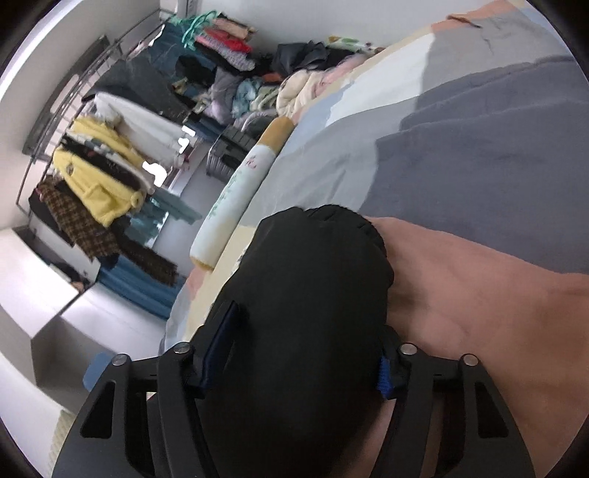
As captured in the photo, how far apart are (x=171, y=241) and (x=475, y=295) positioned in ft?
6.885

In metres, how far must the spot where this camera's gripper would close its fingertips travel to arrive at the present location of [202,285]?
0.475

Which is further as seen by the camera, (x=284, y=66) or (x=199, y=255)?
(x=284, y=66)

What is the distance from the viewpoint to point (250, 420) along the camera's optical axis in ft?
0.201

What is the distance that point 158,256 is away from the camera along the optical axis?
1.140 meters

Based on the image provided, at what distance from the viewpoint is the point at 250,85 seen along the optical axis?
4.239ft

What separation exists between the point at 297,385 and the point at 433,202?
0.120 metres

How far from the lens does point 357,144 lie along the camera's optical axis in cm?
22.2

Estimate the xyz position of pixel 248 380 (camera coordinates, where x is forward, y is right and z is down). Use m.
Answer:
(0.074, -0.017, 0.052)

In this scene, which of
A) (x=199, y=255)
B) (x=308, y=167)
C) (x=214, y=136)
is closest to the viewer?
(x=308, y=167)

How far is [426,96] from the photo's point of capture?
0.160 meters

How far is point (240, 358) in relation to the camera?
82 mm

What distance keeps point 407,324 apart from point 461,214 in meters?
0.065

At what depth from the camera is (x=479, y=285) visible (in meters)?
0.073

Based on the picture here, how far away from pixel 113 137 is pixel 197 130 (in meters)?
0.575

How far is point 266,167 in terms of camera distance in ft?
1.721

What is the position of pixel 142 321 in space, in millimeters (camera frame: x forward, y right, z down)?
(1469, -1218, 629)

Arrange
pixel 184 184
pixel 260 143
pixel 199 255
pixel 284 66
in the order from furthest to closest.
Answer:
pixel 184 184 > pixel 284 66 > pixel 260 143 > pixel 199 255

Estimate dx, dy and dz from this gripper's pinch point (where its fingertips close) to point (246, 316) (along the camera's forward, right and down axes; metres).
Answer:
(-0.033, -0.022, -0.005)

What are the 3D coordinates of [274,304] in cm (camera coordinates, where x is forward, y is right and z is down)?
(9.4, -0.8, 2.6)

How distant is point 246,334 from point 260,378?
0.072 feet

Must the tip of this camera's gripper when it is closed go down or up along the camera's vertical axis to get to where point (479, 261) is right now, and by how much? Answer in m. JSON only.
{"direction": "up", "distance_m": 0.029}

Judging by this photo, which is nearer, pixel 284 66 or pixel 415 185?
pixel 415 185

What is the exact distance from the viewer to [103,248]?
0.780 metres

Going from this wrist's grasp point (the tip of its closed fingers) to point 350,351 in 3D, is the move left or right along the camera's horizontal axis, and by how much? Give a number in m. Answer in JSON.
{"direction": "right", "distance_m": 0.020}

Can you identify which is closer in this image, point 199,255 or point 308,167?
point 308,167

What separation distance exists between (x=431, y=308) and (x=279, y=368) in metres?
0.073
